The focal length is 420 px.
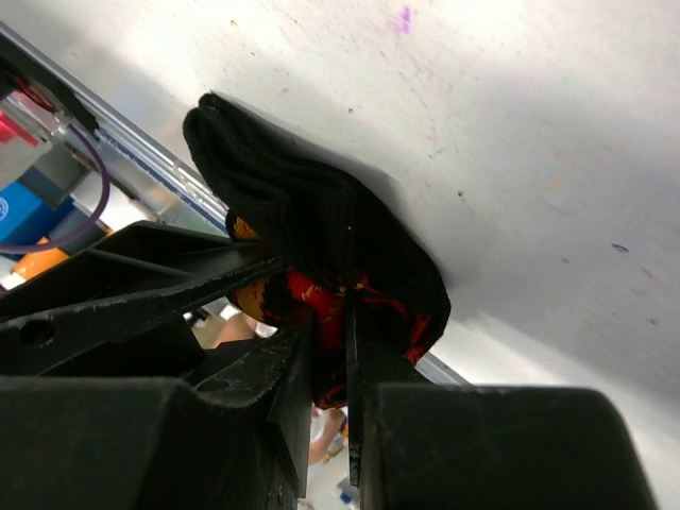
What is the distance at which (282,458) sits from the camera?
8.9 cm

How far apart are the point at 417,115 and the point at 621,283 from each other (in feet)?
0.158

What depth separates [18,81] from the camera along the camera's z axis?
324 mm

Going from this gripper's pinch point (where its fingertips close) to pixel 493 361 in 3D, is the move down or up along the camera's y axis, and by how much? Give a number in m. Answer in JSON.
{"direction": "down", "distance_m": 0.025}

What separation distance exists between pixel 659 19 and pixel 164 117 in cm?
19.7

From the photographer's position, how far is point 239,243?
0.156m

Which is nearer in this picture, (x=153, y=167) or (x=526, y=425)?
(x=526, y=425)

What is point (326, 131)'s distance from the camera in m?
0.102

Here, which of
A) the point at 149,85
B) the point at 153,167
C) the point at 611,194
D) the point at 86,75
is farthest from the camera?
the point at 153,167

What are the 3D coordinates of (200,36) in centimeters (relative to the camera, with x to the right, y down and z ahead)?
(-3.7, -5.5, 10.5)

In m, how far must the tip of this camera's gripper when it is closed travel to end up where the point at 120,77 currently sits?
0.142

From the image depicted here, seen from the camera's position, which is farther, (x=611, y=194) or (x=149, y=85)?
(x=149, y=85)

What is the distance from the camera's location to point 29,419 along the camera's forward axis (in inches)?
1.27

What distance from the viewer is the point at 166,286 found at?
14.5 cm

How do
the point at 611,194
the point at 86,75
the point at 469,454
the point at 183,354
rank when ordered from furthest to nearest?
1. the point at 86,75
2. the point at 183,354
3. the point at 611,194
4. the point at 469,454

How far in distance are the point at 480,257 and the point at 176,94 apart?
124 millimetres

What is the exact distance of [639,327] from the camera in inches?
3.28

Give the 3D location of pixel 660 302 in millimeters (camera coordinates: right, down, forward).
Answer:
(55, 9, 73)

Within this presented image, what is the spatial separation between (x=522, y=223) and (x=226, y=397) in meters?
0.061

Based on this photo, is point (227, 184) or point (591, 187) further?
point (227, 184)

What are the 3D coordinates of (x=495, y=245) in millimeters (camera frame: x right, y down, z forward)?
(33, -2, 94)

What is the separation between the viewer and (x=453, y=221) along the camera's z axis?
98mm

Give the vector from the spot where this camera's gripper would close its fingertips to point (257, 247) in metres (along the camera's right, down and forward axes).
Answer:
(-0.027, -0.021, 0.002)

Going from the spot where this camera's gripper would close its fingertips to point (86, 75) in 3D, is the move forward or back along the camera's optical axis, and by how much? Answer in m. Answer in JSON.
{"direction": "forward", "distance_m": 0.081}

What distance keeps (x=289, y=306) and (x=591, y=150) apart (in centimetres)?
10.3

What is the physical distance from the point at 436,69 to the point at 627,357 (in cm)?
8.0

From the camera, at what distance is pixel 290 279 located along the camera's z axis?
140 mm
